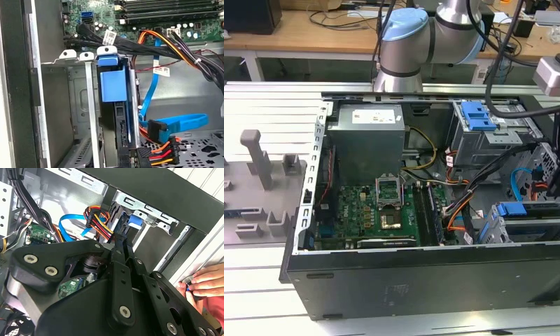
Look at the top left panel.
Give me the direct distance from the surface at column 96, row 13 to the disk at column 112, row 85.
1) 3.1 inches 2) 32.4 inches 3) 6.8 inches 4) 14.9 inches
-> 3
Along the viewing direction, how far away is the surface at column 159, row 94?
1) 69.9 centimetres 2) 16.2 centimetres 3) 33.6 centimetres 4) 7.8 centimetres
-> 3
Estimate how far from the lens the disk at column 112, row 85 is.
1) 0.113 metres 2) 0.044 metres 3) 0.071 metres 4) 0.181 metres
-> 4
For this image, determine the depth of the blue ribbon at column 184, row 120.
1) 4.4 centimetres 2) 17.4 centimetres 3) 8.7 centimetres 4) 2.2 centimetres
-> 2
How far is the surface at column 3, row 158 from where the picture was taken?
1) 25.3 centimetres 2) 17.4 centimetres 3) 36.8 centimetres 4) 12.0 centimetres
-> 3
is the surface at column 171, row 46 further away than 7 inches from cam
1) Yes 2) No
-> 1
